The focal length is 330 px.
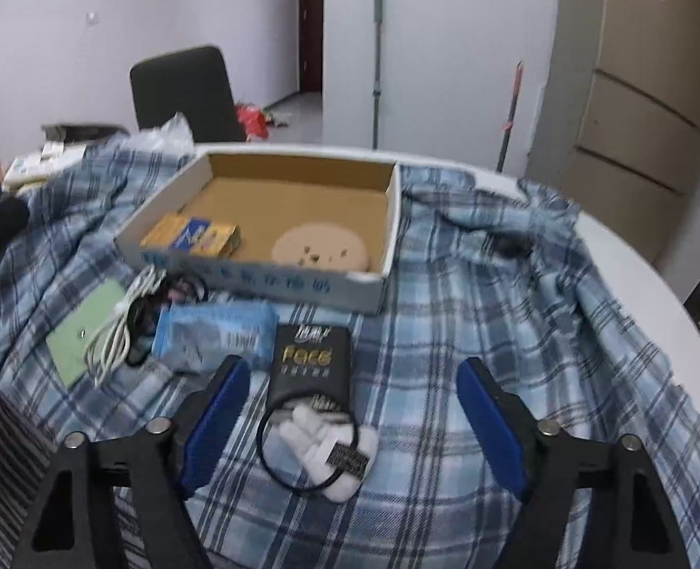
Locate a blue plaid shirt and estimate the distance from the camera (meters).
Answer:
(483, 344), 0.226 meters

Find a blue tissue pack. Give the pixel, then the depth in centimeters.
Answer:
(215, 333), 18.7 centimeters

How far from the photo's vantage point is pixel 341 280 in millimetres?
220

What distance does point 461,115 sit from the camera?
1180mm

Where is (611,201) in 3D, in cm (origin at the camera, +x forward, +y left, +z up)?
(76.6, -84.6, 25.8)

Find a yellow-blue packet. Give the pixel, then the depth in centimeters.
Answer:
(191,237), 27.0 centimeters

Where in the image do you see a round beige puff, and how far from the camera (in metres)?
[321, 249], 0.267 metres

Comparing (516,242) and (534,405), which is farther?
(516,242)

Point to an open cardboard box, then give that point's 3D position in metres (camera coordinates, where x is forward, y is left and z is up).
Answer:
(394, 217), at (0.268, -0.037, 0.056)

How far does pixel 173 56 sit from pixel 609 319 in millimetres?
1240

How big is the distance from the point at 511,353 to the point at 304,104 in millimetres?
3842

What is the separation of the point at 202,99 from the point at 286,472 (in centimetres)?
116.4

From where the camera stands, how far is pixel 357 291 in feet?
0.74

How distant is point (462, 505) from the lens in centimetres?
14.1

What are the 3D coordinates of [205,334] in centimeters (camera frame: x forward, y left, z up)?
(18.6, 9.0, -3.2)

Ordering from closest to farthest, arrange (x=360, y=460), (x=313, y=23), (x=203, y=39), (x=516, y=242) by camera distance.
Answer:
(x=360, y=460) < (x=516, y=242) < (x=203, y=39) < (x=313, y=23)

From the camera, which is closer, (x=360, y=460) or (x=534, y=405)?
(x=360, y=460)

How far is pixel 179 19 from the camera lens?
4.824ft

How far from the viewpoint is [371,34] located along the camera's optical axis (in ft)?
3.39

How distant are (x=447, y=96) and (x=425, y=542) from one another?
4.641 ft

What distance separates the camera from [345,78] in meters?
1.20

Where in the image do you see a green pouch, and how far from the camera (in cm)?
[86,328], 20.6 cm

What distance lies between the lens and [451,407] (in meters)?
0.19
